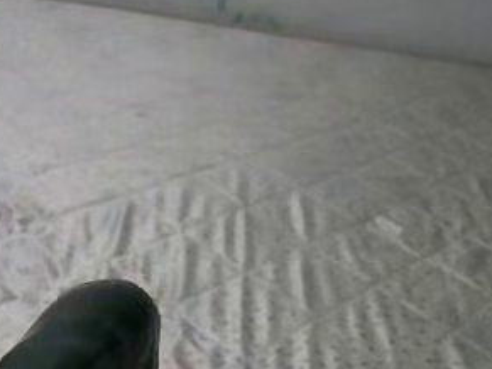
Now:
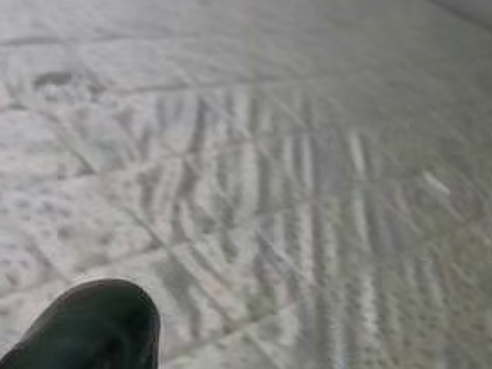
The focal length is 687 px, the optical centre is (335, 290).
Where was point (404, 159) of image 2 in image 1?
[351, 210]
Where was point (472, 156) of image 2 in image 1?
[431, 189]
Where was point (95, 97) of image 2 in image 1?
[24, 227]
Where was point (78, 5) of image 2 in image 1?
[12, 150]
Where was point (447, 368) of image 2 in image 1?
out of view
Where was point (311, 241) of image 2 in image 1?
[241, 313]
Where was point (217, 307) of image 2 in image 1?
out of view
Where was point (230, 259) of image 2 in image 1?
hidden
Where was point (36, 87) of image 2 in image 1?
out of view
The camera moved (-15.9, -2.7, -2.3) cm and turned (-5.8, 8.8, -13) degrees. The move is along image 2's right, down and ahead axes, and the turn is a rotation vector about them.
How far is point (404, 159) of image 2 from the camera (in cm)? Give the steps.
Same point in image 1: (351, 210)
Lens distortion: small
Corrected for the turn = (351, 210) rotated by (5.8, -8.8, 13) degrees = (271, 132)
Shift in x = 271 - 404 = -133 px
Pixels from centre = 271 - 335 = -64 px
Depth = (focal length * move right - pixels from centre * move ahead) / shift = (687 * (-15.9) - (-64) * (-2.3)) / (-133) = (-10923.3 - 147.2) / (-133) = -11070.5 / (-133) = 83.2 cm
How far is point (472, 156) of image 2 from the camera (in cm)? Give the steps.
Same point in image 1: (431, 189)
Lens distortion: small
Corrected for the turn = (431, 189) rotated by (5.8, -8.8, 13) degrees = (355, 131)
Shift in x = 355 - 472 = -117 px
Pixels from centre = 355 - 335 = 20 px
Depth = (focal length * move right - pixels from centre * move ahead) / shift = (687 * (-15.9) - 20 * (-2.3)) / (-117) = (-10923.3 - (-46)) / (-117) = -10877.3 / (-117) = 93.0 cm
